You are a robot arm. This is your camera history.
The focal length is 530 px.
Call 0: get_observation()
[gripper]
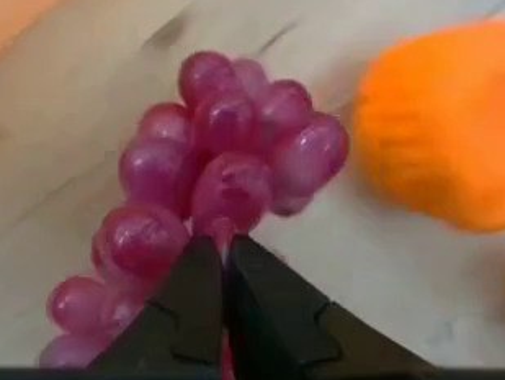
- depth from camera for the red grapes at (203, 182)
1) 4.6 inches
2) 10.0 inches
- 1
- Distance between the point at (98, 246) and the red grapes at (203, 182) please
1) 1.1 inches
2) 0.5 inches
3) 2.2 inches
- 1
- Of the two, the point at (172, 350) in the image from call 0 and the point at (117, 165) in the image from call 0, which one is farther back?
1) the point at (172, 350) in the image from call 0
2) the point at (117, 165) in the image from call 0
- 2
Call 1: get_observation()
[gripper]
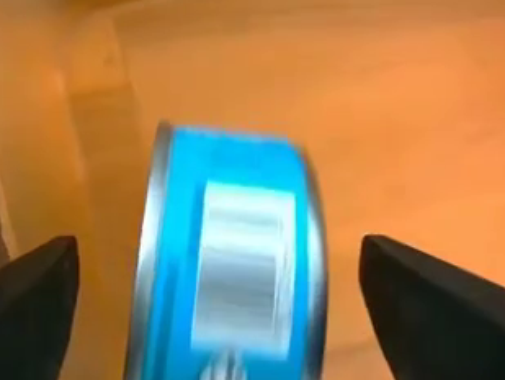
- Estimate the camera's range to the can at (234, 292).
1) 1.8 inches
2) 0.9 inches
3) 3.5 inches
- 3
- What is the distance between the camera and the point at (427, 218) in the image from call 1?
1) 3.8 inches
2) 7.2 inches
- 2
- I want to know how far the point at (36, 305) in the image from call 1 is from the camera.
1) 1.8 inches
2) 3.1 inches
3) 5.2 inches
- 2
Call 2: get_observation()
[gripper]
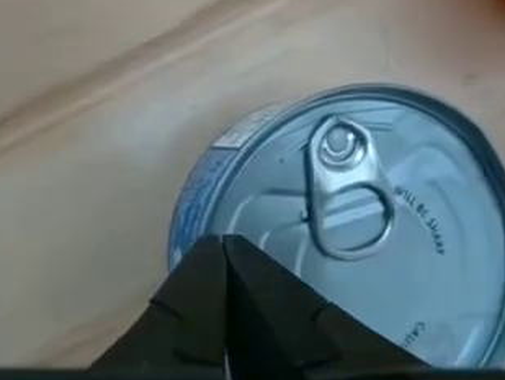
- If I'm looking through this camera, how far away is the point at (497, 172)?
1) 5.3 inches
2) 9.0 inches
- 1
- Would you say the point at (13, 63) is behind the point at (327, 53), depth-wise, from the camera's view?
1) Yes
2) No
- 2
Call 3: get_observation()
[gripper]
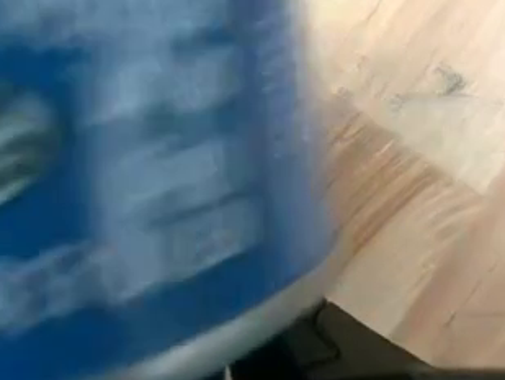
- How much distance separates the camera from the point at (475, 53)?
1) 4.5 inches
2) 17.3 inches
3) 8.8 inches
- 1
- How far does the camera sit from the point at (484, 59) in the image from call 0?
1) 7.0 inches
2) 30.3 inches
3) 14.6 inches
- 1
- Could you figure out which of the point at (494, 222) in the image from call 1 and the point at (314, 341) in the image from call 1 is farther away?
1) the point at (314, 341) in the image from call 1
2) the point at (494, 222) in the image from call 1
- 2
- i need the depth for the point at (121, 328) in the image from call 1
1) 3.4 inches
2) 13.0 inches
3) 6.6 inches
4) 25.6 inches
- 3
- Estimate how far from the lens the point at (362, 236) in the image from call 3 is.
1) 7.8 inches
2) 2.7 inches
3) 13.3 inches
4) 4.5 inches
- 4
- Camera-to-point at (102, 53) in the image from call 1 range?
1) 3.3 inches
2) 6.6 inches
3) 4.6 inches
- 2
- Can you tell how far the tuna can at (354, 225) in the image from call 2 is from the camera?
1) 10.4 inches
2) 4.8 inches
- 2
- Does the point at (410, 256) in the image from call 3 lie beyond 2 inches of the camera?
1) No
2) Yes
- 2
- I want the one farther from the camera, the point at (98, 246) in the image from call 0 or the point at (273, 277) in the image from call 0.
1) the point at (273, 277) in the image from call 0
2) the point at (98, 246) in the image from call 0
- 2
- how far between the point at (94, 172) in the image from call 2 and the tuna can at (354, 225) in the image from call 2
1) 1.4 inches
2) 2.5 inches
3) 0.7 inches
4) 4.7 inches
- 2
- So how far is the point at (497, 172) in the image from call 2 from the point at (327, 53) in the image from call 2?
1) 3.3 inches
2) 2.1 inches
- 2
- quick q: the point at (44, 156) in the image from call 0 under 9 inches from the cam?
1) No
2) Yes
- 2
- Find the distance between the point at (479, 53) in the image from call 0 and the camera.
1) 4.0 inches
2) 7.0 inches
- 2
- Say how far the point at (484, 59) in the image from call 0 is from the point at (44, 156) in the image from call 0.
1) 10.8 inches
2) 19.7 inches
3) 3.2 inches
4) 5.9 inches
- 4
